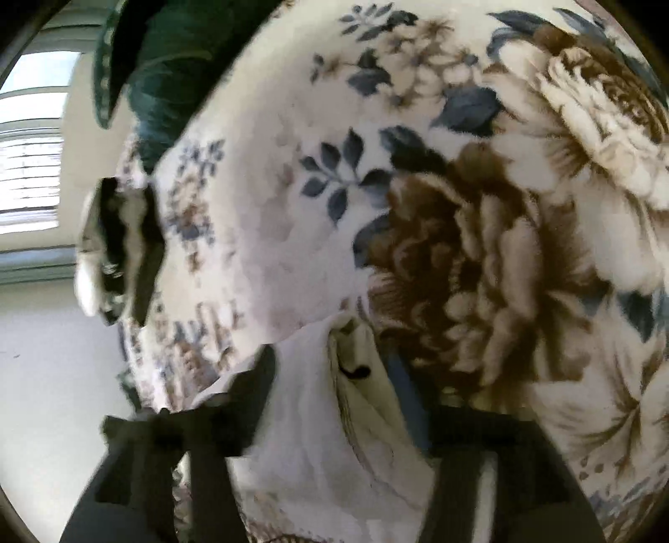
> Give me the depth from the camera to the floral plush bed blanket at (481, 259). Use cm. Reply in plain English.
The camera sees the floral plush bed blanket at (481, 259) at a depth of 13.0 cm.
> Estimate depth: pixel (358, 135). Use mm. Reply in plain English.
The distance from the camera to pixel (358, 135) is 170 mm.
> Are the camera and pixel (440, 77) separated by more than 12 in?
No.
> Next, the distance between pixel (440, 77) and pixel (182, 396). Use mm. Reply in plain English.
The direct distance between pixel (440, 77) and pixel (182, 396) works out to 621 mm.
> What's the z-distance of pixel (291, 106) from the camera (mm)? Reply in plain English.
From where the picture was taken, pixel (291, 106) is about 206 mm away.
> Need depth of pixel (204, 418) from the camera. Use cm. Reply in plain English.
The distance between the lens and pixel (204, 418) is 6.1 cm.
